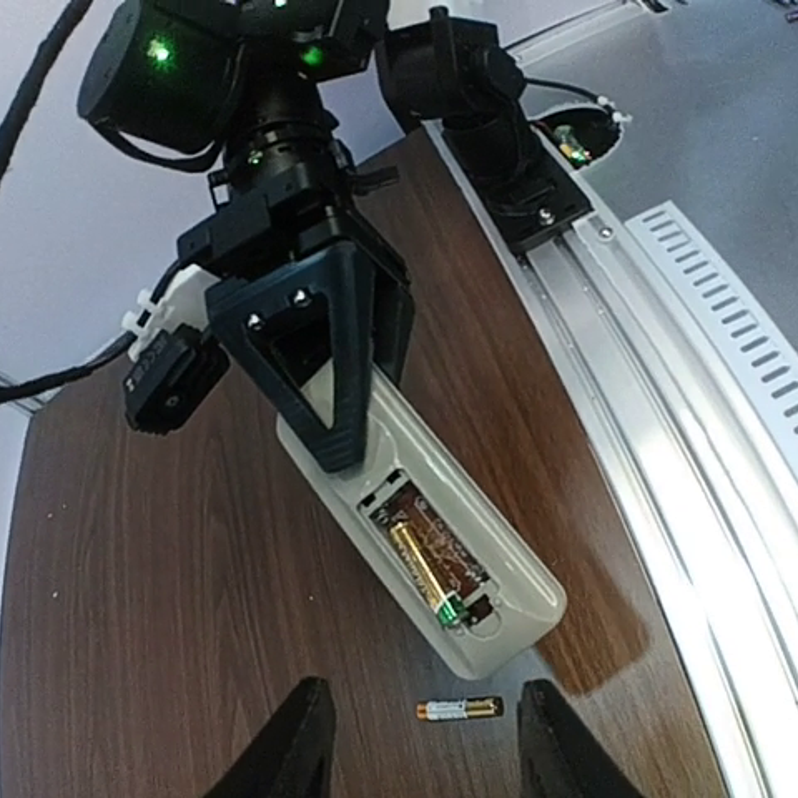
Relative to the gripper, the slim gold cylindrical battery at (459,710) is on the right.
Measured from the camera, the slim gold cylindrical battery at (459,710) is 25.6 cm away.
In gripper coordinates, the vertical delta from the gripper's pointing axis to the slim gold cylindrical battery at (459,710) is 15.5 cm down.
